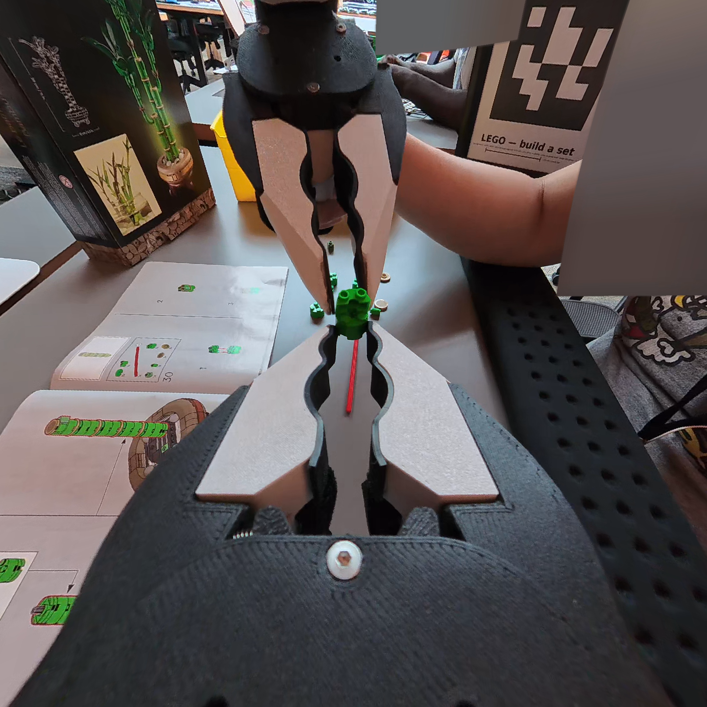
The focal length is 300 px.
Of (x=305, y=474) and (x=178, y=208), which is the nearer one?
(x=305, y=474)

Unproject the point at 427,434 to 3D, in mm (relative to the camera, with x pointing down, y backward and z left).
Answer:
(21, -78, -19)

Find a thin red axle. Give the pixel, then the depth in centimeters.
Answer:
(352, 376), 27.5 centimeters

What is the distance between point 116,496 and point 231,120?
0.786 ft

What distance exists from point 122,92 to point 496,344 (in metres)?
0.462

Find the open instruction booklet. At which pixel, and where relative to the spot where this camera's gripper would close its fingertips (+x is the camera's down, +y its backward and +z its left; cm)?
(183,325), offset (-1.5, -15.5, 17.5)

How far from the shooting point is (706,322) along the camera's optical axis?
0.773 feet

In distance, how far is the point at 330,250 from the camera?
0.415 metres

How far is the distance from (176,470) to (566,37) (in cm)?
70.0

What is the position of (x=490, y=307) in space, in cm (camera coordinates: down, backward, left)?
(-5.1, -32.9, -15.2)

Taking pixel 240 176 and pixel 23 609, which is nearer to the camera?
pixel 23 609

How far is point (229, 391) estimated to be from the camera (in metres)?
0.257

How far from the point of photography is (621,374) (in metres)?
0.304

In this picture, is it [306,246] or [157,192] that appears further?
[157,192]

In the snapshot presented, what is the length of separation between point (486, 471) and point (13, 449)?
0.310 metres

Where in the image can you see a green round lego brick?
(352, 312)

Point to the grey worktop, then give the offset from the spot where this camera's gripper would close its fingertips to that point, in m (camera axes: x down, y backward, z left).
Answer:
[421,344], offset (0.005, -0.161, -0.072)

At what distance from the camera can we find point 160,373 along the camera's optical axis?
262mm

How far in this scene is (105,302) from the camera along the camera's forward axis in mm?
322

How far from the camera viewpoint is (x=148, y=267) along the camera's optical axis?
0.365m

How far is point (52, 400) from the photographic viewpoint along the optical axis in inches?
9.12
